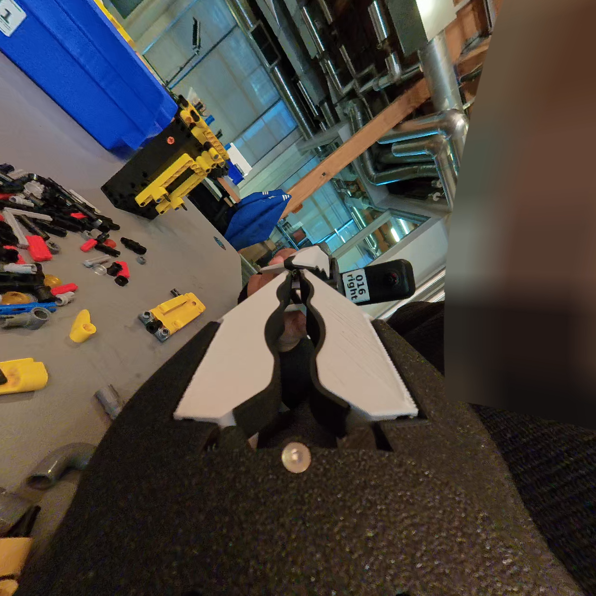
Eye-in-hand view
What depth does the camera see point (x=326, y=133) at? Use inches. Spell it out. One hundred eighty-two inches
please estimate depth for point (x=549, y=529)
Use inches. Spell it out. Six inches
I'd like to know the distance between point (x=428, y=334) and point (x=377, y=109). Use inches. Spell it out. One hundred sixty-one inches
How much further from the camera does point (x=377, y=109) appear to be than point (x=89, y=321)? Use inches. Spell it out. One hundred twenty-seven inches
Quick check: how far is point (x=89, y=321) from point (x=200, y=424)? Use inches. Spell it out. Four inches
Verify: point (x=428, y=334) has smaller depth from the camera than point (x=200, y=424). No
